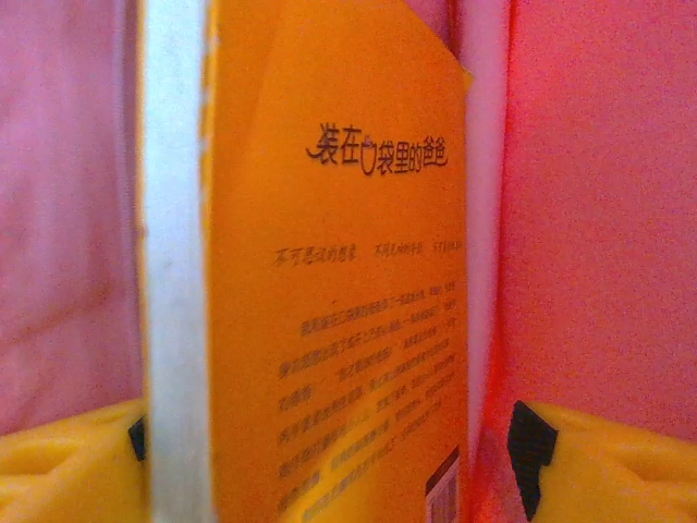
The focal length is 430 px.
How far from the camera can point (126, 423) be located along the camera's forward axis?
0.08 m

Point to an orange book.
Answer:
[337,274]

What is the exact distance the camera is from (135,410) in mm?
82

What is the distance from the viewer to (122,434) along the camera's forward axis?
73mm

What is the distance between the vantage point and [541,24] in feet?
0.56

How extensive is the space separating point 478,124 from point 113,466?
13.9cm

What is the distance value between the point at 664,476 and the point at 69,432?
0.329 ft

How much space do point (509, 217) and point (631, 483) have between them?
134mm

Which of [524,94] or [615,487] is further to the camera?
[524,94]

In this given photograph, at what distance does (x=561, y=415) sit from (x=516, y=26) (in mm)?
158

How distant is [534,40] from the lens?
0.562 ft

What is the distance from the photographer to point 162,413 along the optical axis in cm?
7.3

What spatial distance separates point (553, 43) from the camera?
0.556 feet

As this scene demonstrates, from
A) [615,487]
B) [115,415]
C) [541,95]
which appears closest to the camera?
[615,487]

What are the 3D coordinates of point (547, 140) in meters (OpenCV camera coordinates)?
(0.084, -0.051, 0.173)

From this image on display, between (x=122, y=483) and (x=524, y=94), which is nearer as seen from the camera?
(x=122, y=483)

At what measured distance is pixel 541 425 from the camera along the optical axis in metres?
0.08

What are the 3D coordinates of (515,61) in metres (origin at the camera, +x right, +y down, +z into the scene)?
(0.071, -0.083, 0.174)
